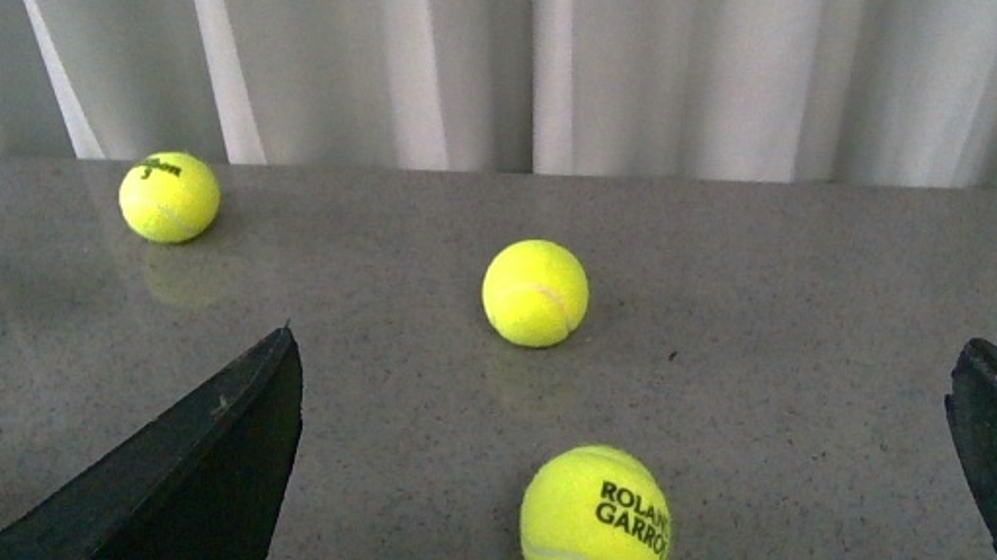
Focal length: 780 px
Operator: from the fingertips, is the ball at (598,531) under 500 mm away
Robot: yes
